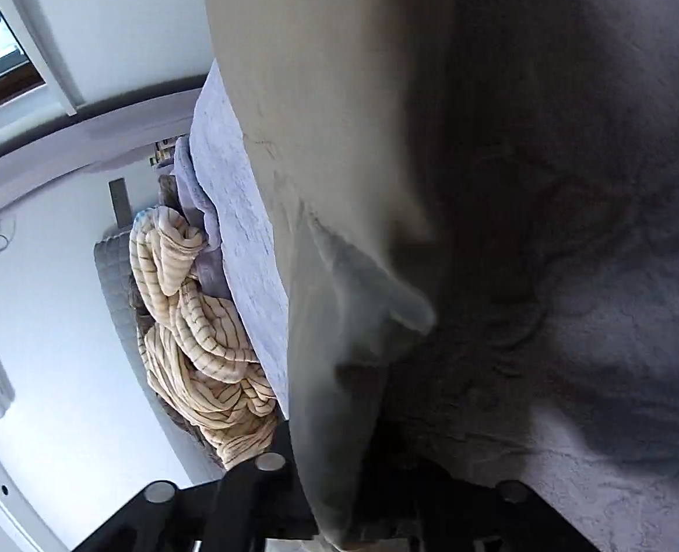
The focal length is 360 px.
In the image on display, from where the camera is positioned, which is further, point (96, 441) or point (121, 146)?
point (96, 441)

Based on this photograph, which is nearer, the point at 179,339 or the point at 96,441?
the point at 179,339

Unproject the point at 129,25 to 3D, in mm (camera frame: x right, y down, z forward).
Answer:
(-553, -689, 670)

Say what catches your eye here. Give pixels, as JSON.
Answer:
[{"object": "sleeve cuff", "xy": [336, 415]}]

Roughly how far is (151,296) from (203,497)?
23.15 inches

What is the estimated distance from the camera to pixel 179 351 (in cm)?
60.0

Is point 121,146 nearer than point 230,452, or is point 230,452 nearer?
point 230,452

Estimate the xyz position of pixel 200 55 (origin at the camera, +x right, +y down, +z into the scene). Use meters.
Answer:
(-0.470, -0.775, 1.011)

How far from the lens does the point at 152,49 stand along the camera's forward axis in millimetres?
849

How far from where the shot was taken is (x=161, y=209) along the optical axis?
1.580 feet

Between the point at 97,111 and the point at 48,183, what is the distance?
27.99 inches

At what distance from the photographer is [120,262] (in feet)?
4.925

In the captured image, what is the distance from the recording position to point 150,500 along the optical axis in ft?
0.195

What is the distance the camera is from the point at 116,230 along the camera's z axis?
1615 millimetres

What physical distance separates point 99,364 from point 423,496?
2025mm

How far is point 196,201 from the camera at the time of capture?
1.382 feet

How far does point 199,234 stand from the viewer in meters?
0.498

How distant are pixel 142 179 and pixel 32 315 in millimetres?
964
